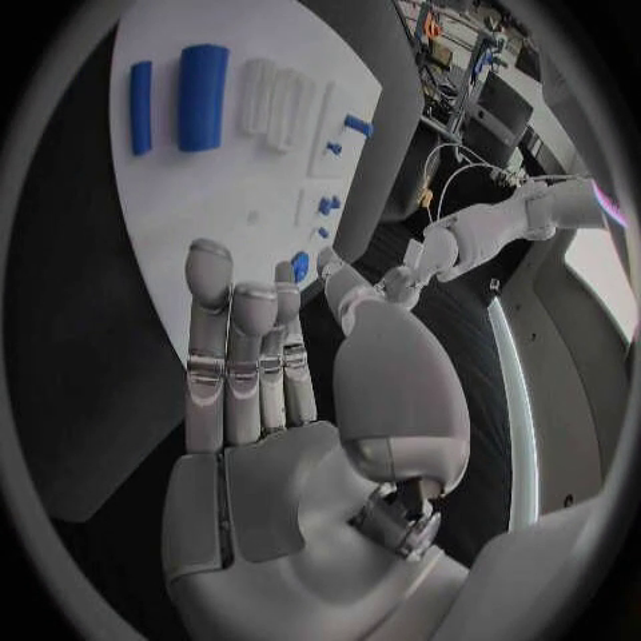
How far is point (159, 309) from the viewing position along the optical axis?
145 mm

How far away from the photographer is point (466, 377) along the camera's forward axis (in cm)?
109.5

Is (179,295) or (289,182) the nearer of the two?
(179,295)

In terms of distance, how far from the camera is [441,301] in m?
1.58

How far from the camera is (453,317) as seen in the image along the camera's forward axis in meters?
1.50

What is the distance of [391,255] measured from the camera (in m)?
1.69

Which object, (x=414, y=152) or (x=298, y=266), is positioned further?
(x=414, y=152)

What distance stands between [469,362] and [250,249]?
1772mm

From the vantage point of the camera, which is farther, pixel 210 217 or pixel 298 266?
pixel 298 266

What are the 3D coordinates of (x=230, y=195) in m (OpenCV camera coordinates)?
(-0.086, -0.101, 0.154)

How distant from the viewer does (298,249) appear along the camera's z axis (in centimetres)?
31.9

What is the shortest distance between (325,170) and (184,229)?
21.3cm

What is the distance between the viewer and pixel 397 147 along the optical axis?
1.379 feet

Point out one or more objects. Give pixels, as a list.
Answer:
- large cylinder (203, 98)

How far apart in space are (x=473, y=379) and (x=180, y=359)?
1.77 meters

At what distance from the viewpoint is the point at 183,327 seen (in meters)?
0.19

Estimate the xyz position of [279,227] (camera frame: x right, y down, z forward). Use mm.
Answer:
(-50, -108, 245)

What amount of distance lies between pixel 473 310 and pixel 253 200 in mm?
2637
